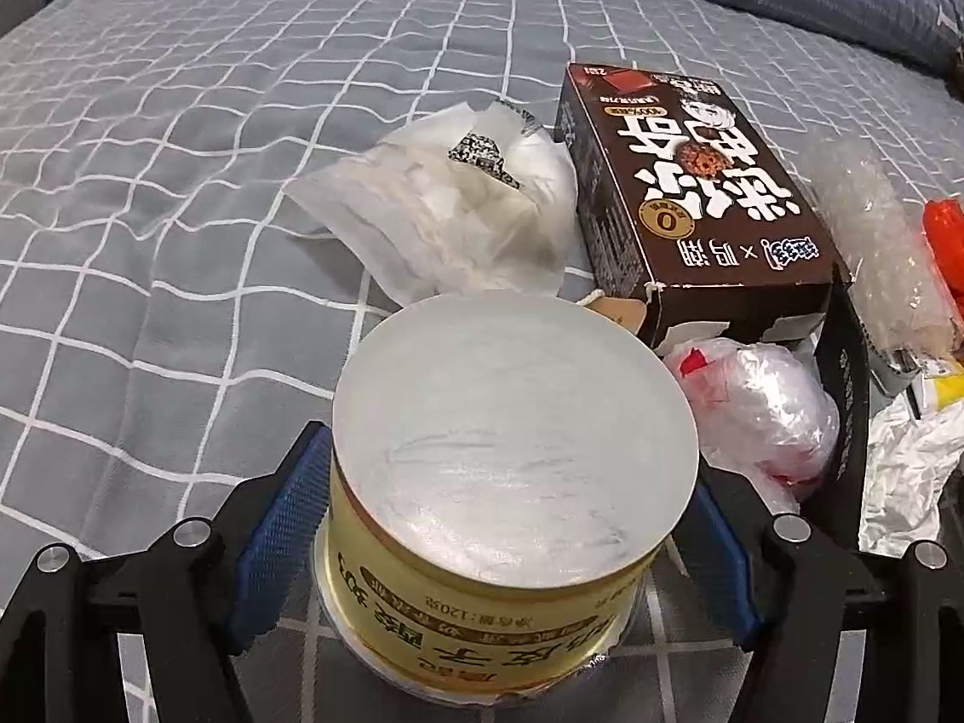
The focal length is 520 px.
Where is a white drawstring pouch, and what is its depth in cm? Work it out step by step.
Position in the image: (462, 200)
Edge pixels: (308, 212), (576, 194)
Apparent size = √((576 - 308)² + (212 - 194)²) = 269 px
Real size ≈ 10.2 cm
Depth = focal length · real size / apparent size = 520 · 10.2 / 269 = 19.7 cm
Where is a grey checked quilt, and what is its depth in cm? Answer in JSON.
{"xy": [89, 323], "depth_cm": 16.7}
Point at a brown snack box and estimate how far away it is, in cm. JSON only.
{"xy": [695, 223], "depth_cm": 17.7}
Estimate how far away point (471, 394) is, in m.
0.09
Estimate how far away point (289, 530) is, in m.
0.08
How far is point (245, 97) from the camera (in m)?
0.29
